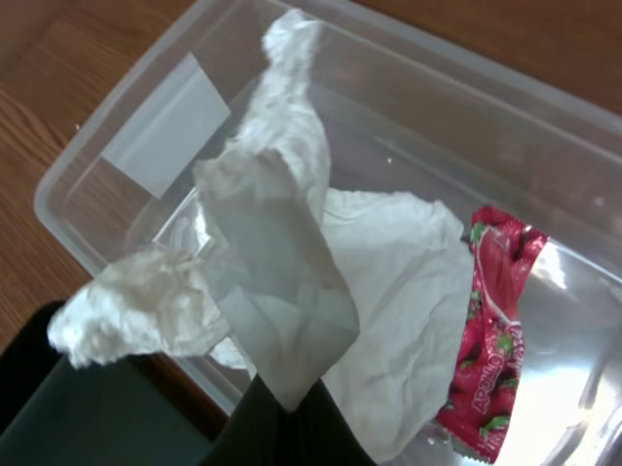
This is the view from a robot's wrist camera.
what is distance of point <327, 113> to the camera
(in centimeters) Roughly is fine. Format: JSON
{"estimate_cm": 31}

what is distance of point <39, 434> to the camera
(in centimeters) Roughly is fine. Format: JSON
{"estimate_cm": 28}

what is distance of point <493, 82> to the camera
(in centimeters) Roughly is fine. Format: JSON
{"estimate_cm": 19}

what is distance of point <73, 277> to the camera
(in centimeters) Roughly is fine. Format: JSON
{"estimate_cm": 32}

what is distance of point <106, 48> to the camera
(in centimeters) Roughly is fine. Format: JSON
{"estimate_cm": 39}

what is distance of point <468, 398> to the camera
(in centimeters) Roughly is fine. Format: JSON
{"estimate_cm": 19}

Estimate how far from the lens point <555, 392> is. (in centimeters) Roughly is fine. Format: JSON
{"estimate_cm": 23}

